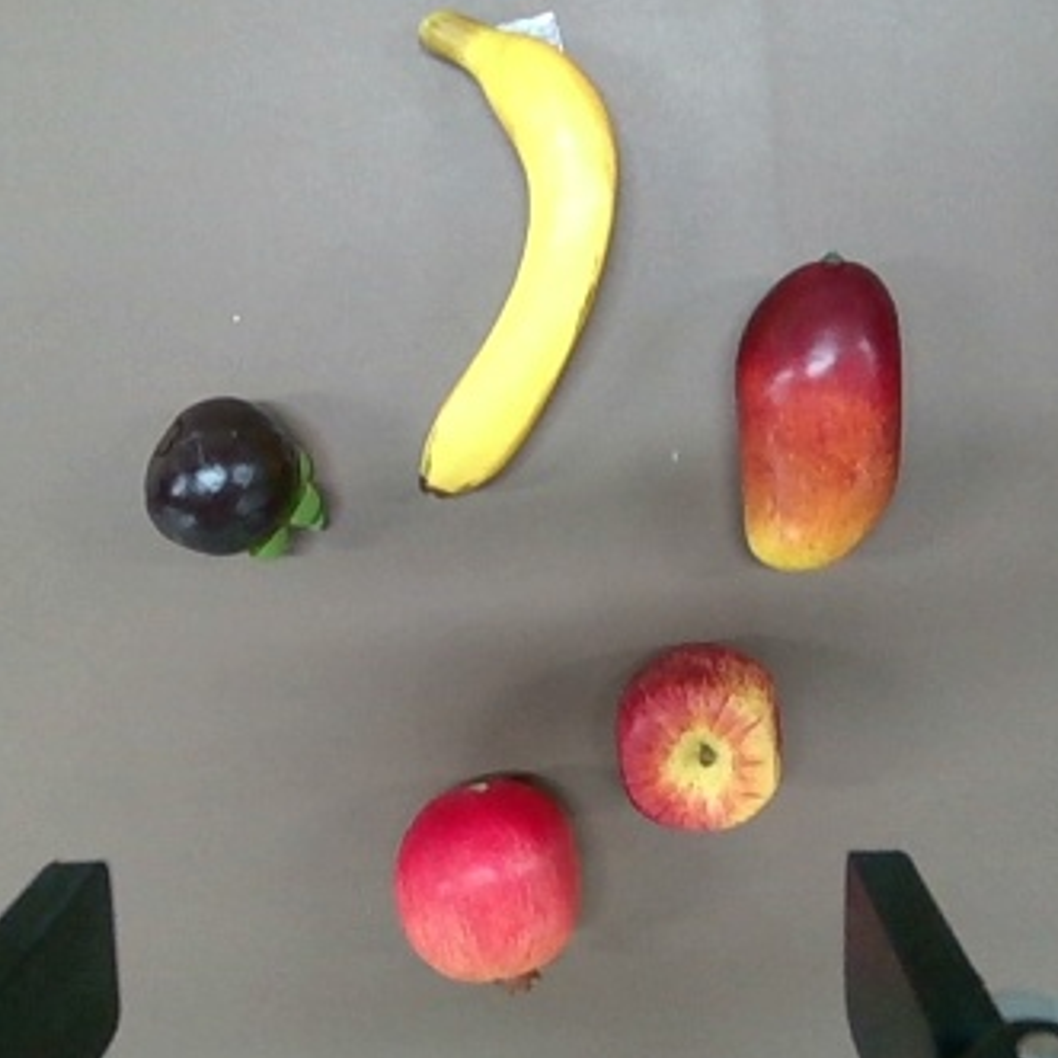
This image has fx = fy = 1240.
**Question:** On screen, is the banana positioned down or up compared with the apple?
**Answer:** up

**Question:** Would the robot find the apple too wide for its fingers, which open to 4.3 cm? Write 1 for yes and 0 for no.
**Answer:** 1

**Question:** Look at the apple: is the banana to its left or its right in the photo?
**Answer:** left

